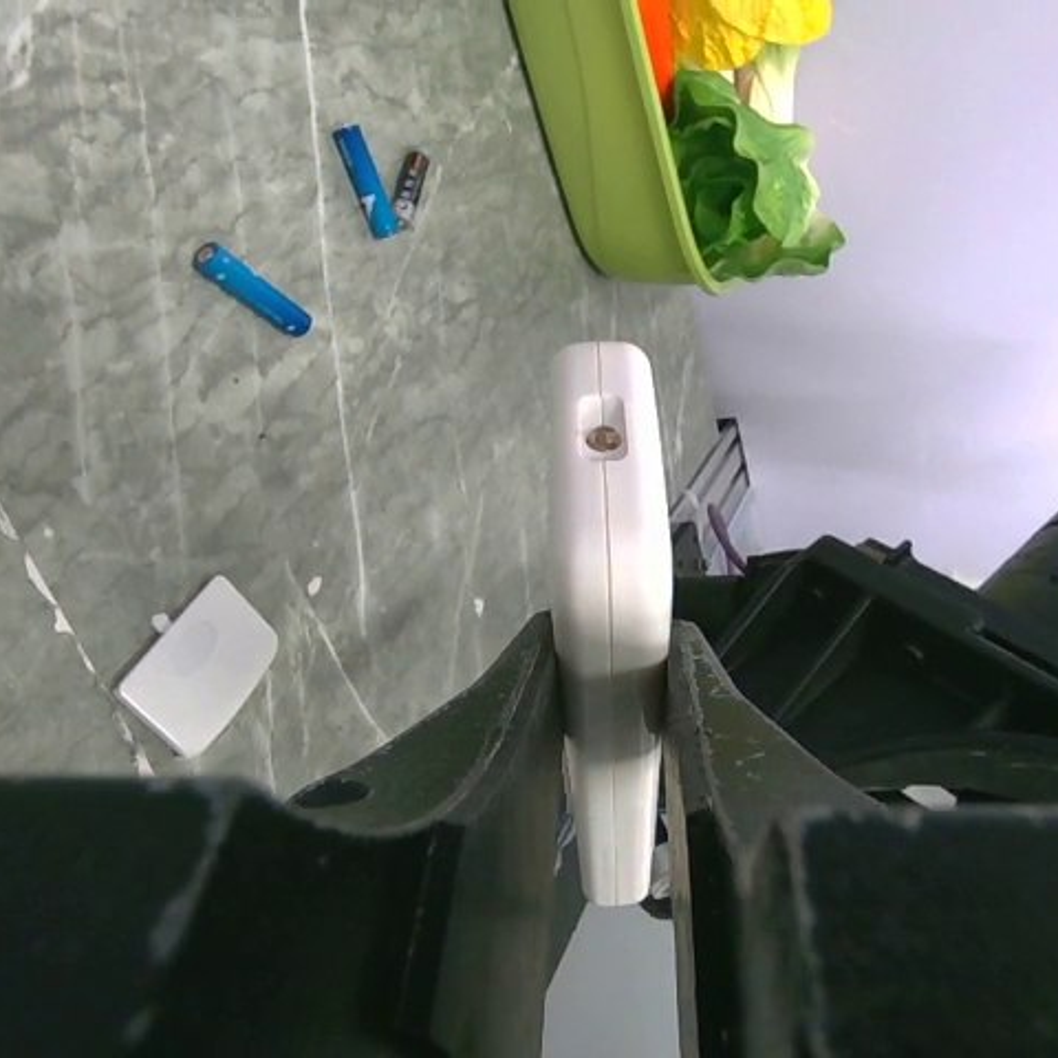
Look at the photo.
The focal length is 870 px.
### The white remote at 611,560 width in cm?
1.6 cm.

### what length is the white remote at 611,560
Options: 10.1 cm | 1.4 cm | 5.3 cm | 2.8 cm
10.1 cm

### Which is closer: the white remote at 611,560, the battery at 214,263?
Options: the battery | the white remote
the white remote

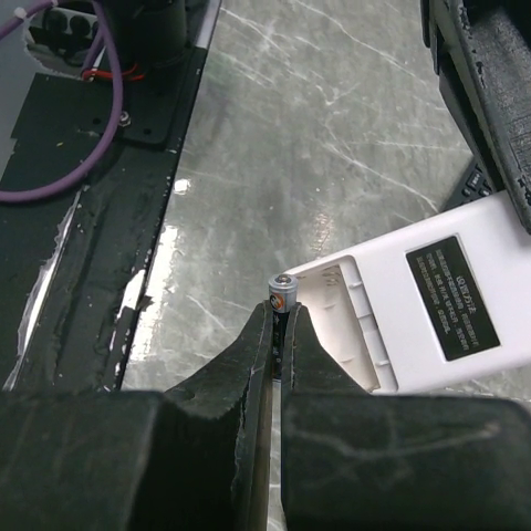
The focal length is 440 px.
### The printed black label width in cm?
1.6 cm.

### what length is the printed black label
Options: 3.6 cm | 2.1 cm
3.6 cm

